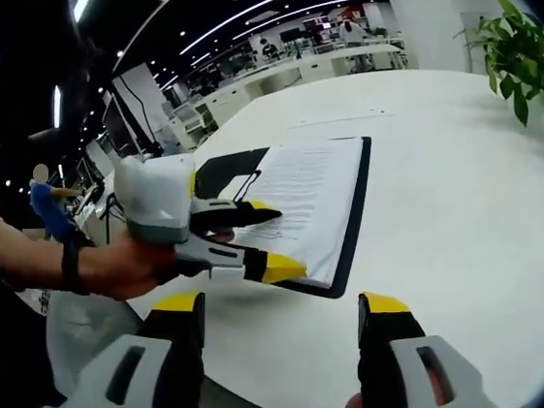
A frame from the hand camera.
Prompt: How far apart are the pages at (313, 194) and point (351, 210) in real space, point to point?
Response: 6.3 cm

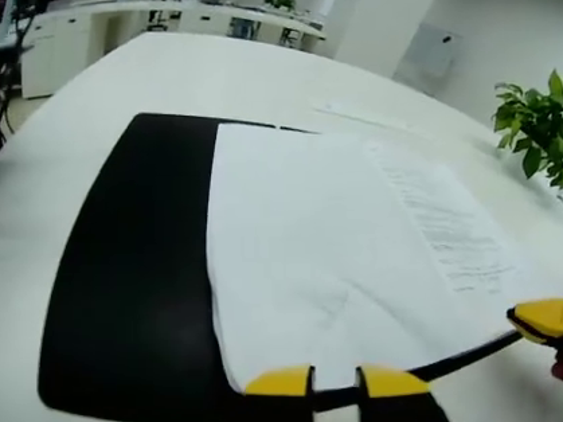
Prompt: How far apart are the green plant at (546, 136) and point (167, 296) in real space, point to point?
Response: 94.2 cm

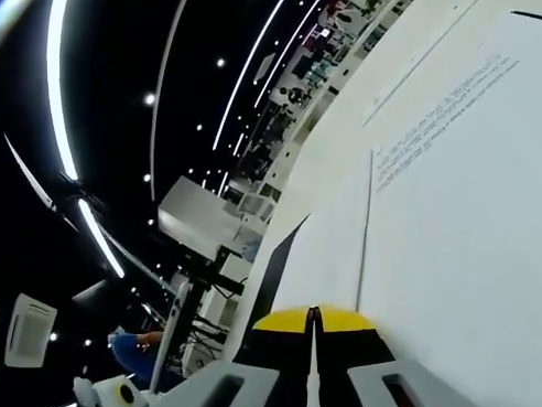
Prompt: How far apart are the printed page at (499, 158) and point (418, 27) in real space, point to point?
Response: 42.5 cm

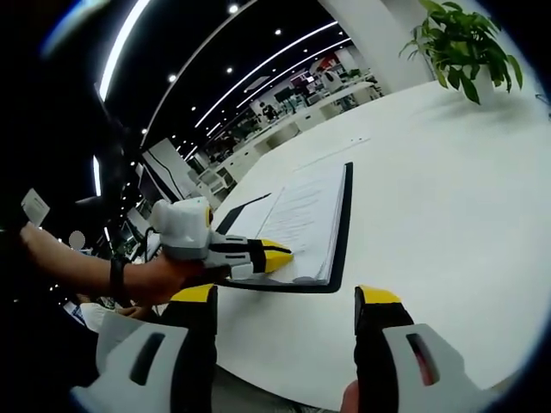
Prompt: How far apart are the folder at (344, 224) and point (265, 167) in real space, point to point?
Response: 71.6 cm

